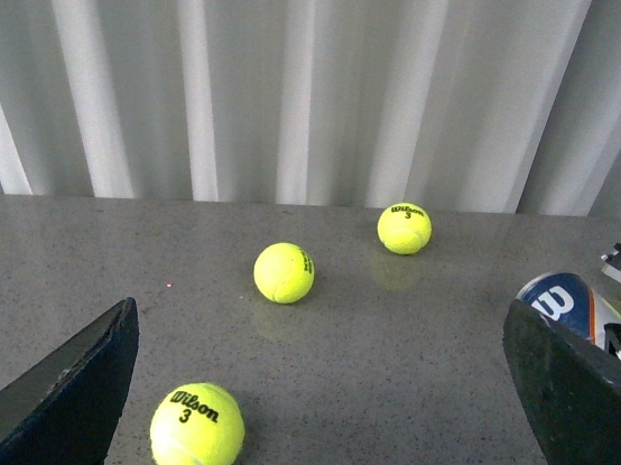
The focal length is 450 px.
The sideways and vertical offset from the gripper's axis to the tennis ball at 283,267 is 1 mm left and 207 mm down.
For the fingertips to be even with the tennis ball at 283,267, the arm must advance 311 mm.
